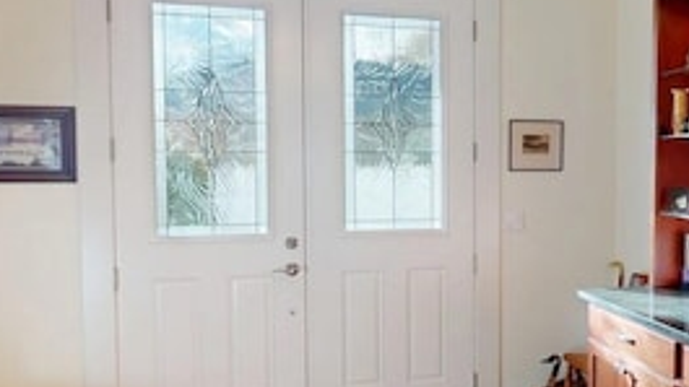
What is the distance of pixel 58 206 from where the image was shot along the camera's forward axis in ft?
11.9

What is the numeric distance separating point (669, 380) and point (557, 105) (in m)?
1.91

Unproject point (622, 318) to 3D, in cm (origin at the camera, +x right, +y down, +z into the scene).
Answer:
(111, 50, 264)

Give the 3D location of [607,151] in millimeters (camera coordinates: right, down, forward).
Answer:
(1519, -241, 3855)

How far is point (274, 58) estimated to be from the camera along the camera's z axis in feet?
12.0

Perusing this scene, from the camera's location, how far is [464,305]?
3.84 metres

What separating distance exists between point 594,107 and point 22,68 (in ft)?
9.40

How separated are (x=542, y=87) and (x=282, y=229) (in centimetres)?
160

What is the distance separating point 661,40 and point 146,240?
2598 mm

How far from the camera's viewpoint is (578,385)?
11.9 feet

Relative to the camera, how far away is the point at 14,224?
361 cm

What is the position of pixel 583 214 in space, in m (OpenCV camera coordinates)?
(1.39, 0.12, 3.88)

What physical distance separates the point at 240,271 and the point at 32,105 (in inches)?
47.4

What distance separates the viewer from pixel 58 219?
363 centimetres

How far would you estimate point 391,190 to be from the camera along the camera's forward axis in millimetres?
3778

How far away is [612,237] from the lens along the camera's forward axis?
3.88m

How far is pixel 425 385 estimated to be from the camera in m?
3.85

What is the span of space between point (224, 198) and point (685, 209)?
2210 mm
